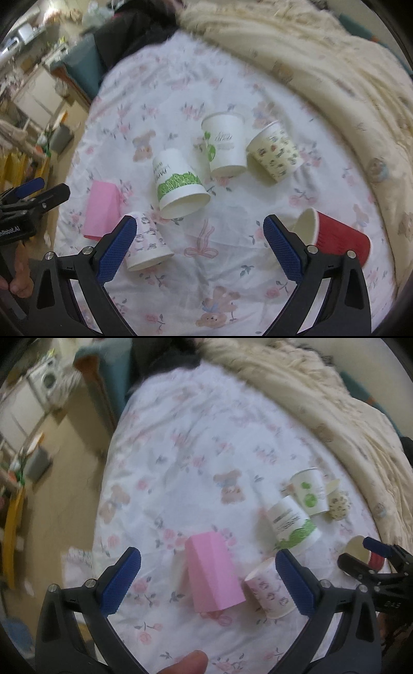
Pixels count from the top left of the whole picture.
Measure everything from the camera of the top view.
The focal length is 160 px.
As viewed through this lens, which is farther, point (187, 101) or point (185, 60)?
point (185, 60)

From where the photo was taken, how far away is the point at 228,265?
19.4 centimetres

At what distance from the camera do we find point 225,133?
212mm

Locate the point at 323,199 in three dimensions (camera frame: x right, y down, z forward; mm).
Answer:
(196, 44, 193)

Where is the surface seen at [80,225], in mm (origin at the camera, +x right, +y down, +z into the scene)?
(-249, 112, 247)

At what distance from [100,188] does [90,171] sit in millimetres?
98

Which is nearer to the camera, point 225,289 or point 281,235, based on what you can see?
point 281,235

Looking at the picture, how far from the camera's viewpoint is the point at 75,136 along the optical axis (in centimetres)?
114.6

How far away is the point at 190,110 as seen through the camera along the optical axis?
0.315 meters

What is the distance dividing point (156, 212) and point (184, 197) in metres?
0.089

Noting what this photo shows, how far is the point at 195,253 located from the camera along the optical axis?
0.210 metres

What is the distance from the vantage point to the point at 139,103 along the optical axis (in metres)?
0.343

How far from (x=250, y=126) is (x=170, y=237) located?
237mm

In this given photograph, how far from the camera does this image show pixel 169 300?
0.183 m

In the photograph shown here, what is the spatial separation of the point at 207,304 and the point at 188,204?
0.157 m

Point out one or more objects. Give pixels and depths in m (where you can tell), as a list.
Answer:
- cream patterned cup [275, 151]: 0.195 m
- green-leaf white cup [225, 144]: 0.209 m
- green-banded white cup [178, 187]: 0.185 m
- floral bedsheet [227, 268]: 0.192 m
- cream blanket [322, 67]
- red ribbed cup [338, 239]

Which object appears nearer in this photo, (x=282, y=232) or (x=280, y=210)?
(x=282, y=232)

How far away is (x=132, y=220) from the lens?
0.355 feet
